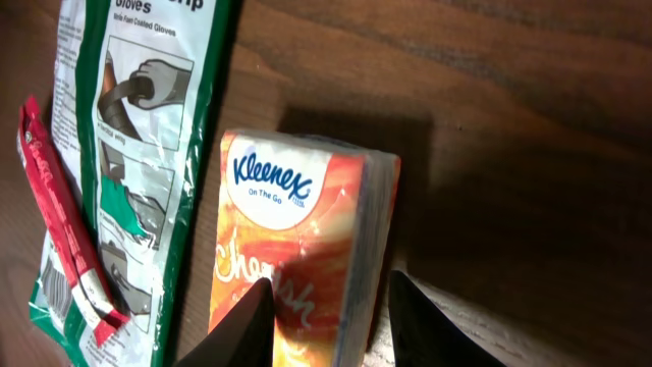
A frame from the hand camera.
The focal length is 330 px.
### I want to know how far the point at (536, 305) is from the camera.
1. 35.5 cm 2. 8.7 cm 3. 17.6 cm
2

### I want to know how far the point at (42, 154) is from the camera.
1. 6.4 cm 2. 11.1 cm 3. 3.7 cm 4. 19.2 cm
4

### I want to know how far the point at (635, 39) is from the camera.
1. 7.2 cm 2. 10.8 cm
1

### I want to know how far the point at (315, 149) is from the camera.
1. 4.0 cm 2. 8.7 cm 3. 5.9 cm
2

